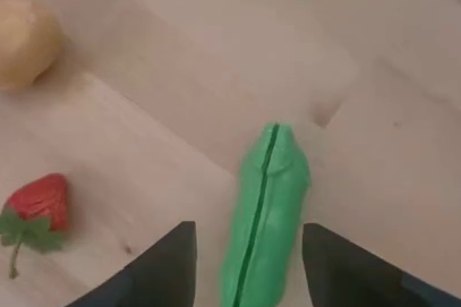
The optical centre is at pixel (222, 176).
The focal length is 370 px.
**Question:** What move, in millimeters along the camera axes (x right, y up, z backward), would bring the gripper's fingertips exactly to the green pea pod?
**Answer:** [9, -6, -57]

